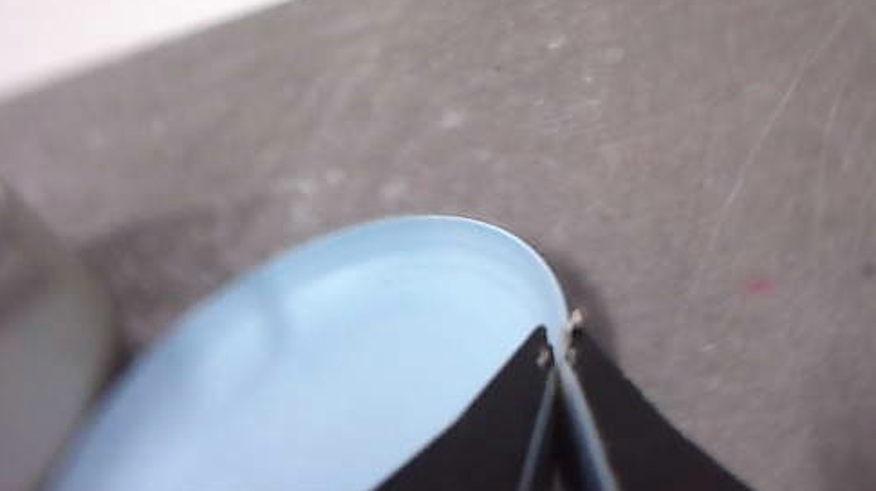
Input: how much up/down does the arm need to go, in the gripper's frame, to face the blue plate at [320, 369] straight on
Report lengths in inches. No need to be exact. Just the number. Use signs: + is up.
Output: -5
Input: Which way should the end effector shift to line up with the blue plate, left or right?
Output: left
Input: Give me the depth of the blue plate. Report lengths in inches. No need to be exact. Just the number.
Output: 13
